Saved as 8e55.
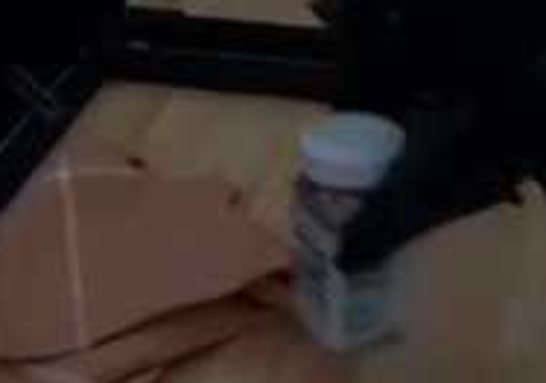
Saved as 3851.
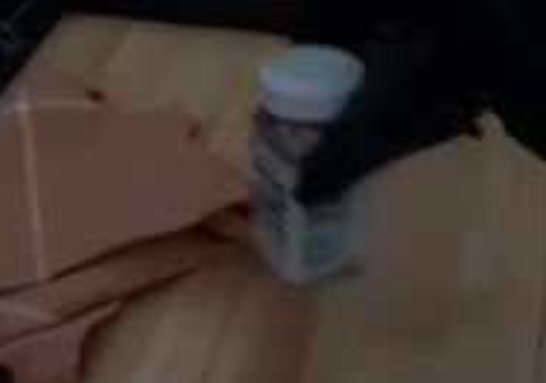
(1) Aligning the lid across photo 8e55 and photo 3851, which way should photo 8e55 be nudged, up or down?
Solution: up
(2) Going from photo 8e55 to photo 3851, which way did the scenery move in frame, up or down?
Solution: up
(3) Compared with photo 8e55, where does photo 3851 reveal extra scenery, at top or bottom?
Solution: bottom
